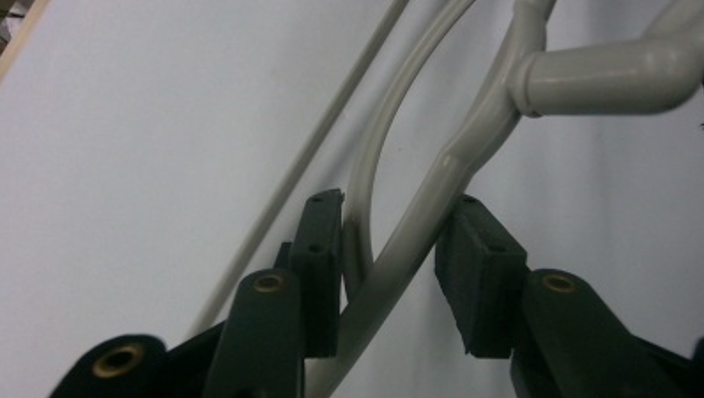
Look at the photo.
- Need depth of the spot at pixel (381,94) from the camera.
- Somewhere near 19.2 centimeters.
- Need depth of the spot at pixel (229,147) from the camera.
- Somewhere near 21.6 centimeters.
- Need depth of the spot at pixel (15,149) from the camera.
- Somewhere near 29.9 centimeters.
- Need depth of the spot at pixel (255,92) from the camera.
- Somewhere near 22.6 centimeters.
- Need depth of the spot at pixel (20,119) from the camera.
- Somewhere near 31.5 centimeters.
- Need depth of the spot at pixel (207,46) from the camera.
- Somewhere near 26.3 centimeters.
